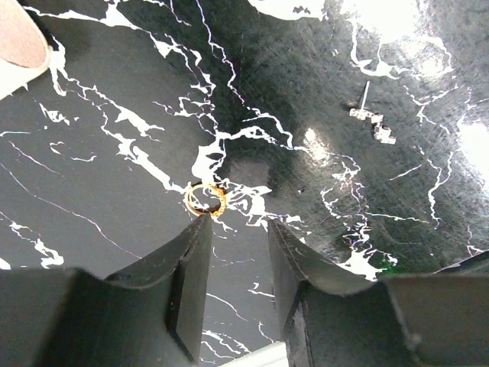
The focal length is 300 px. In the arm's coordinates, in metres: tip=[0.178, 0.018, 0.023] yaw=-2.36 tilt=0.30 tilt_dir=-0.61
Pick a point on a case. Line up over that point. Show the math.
Case: at (19, 38)
Where the gripper would land: (243, 204)
Error right in the image ≈ -0.082 m
Error up in the image ≈ 0.084 m
Image right, in the arm's axes = (cos(yaw), sin(yaw)) = (cos(-2.36), sin(-2.36)) = (-0.710, -0.704)
Image up, in the arm's axes = (-sin(yaw), cos(yaw)) = (0.704, -0.710)
Move = error right × image right + error up × image up = -0.082 × (-0.710, -0.704) + 0.084 × (0.704, -0.710) = (0.117, -0.002) m
New position = tip + move = (0.178, 0.018) + (0.117, -0.002) = (0.295, 0.016) m
Distance to move = √(0.117² + (-0.002)²) = 0.117 m
Lined up before moving (within 0.02 m)? 0.117 ≥ 0.02, so no
